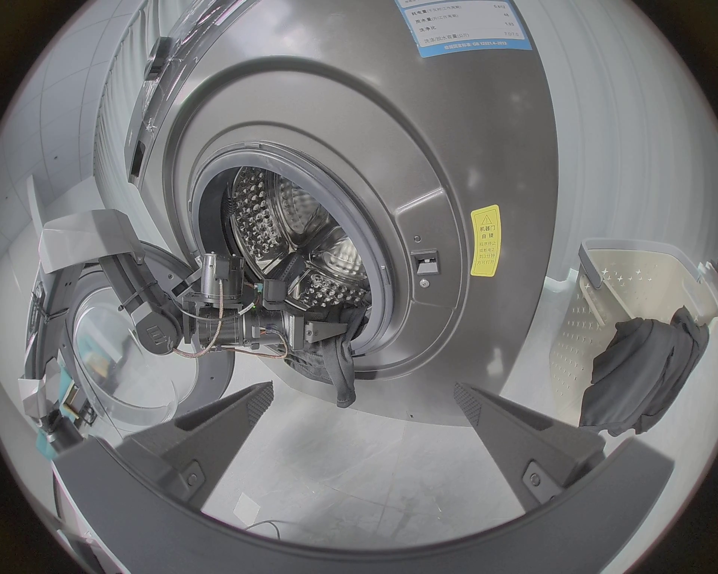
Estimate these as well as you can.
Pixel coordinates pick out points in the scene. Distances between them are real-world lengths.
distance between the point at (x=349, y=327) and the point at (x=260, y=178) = 46.0 cm
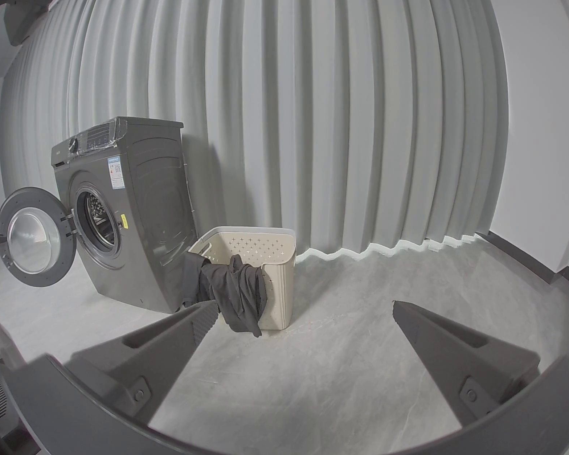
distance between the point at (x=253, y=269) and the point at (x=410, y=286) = 83.9 cm
